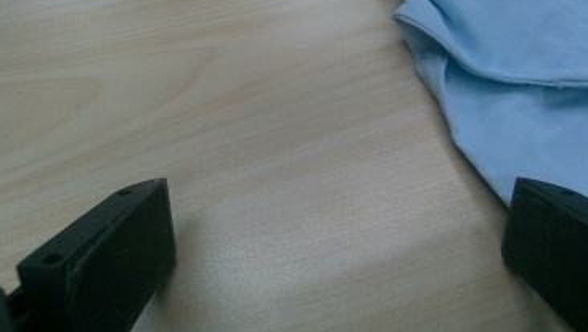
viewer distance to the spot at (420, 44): 4.9 in
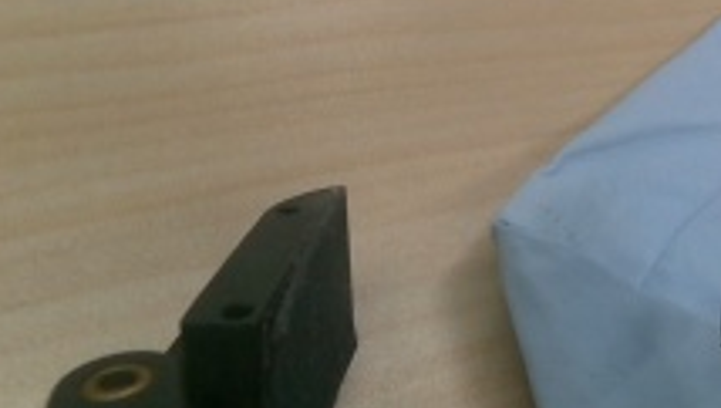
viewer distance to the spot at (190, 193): 5.0 in
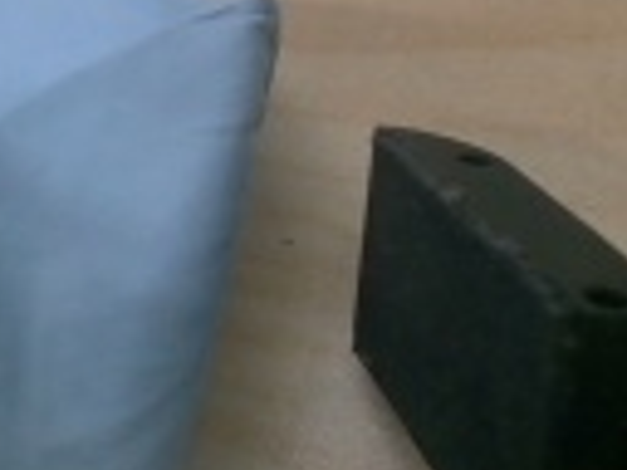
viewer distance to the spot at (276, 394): 4.4 in
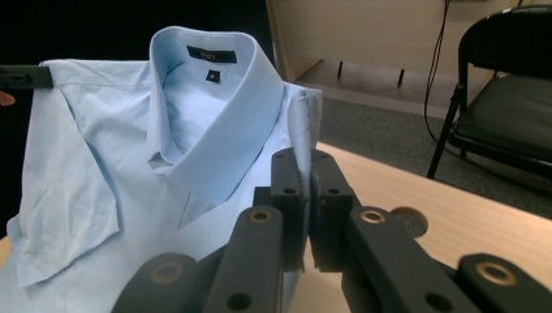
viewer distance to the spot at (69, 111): 12.1 in
